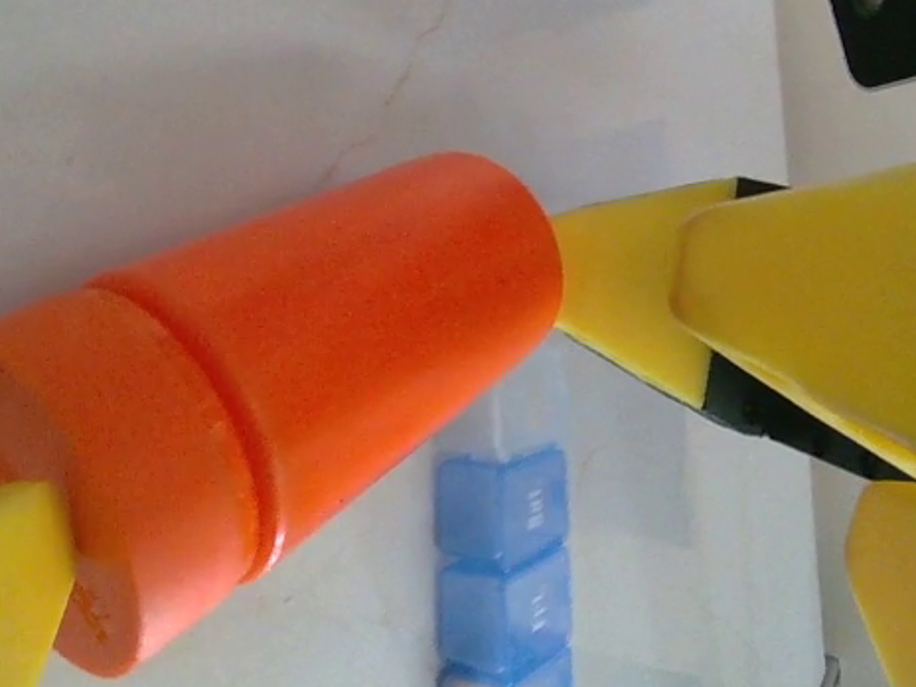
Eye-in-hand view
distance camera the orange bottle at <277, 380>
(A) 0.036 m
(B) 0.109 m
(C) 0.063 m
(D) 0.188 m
(B) 0.109 m
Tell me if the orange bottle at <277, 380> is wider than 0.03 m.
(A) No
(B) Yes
(B) Yes
